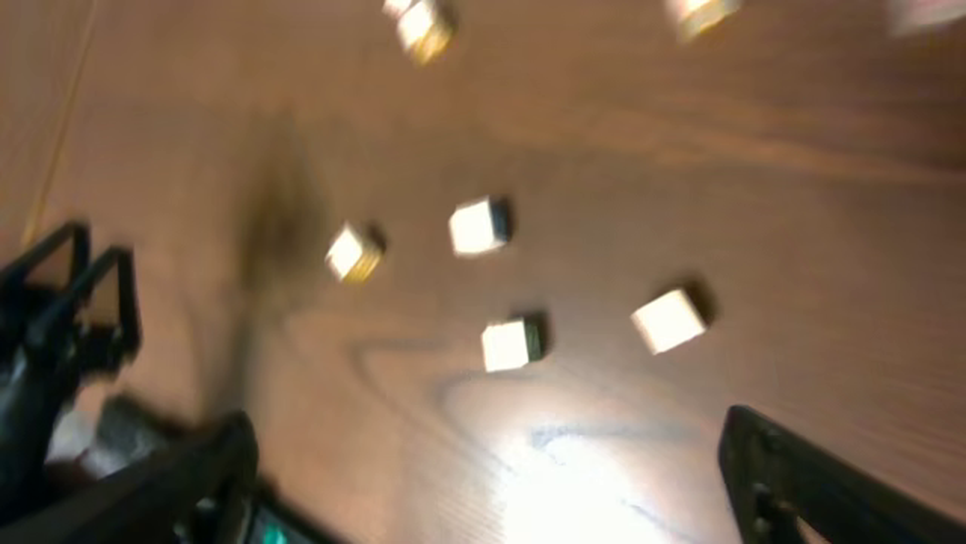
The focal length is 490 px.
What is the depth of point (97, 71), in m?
0.752
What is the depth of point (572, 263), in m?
0.370
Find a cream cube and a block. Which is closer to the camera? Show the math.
Cream cube: pixel (510, 339), depth ~ 35.6 cm
Block: pixel (669, 322), depth ~ 30.7 cm
Depths: 30.7 < 35.6
Closer: block
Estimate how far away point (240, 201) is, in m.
0.558
